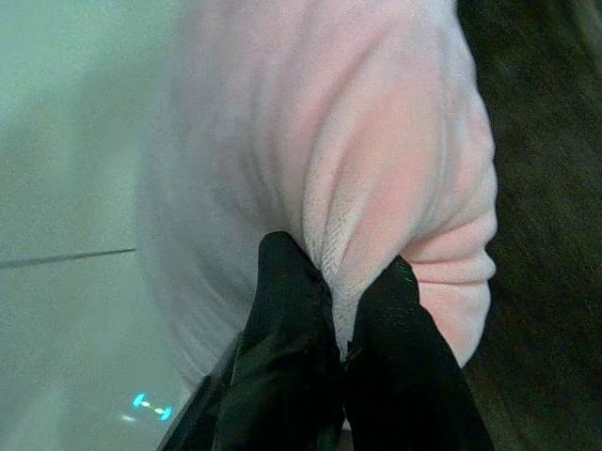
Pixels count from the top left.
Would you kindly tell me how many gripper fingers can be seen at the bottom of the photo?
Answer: There are two gripper fingers.
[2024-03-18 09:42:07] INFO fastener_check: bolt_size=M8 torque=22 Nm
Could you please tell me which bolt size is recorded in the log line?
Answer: M8
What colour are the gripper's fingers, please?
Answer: The gripper's fingers are black.
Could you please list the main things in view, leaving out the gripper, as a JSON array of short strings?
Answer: ["soft pink cushion-like object", "pale shiny floor", "dark brown surface"]
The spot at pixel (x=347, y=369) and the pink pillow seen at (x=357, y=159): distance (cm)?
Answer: 3.7 centimeters
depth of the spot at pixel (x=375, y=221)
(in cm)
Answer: 6.8 centimeters
